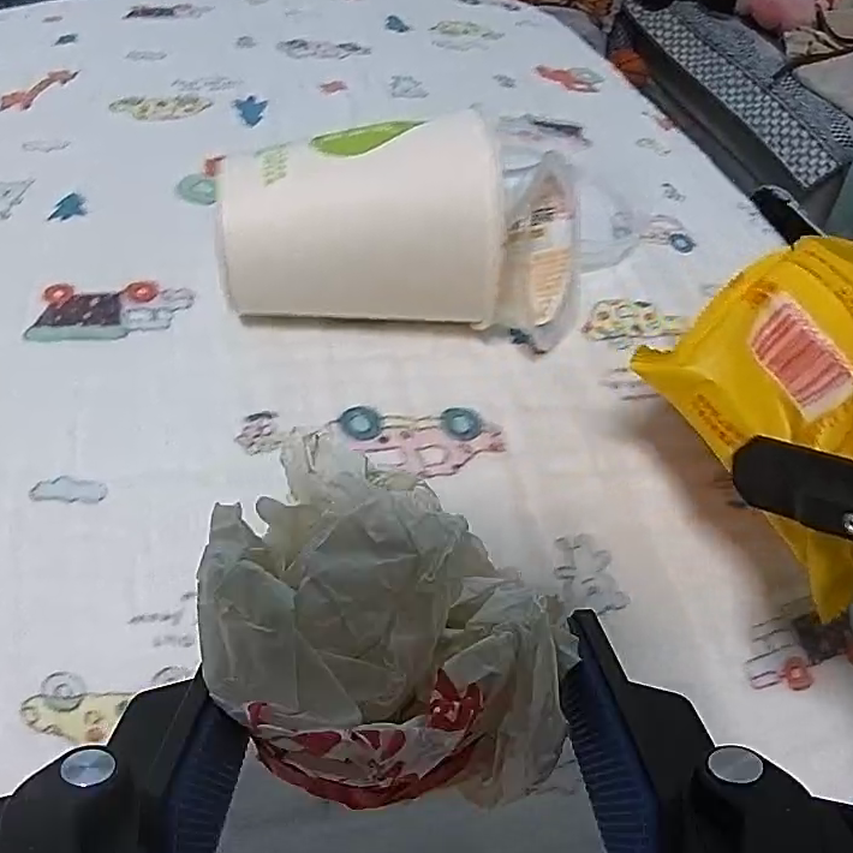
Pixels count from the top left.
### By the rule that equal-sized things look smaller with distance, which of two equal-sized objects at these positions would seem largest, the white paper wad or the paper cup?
The white paper wad.

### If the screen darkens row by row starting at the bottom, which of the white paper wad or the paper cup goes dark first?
The white paper wad.

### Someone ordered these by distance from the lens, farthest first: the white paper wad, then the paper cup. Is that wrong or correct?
Wrong.

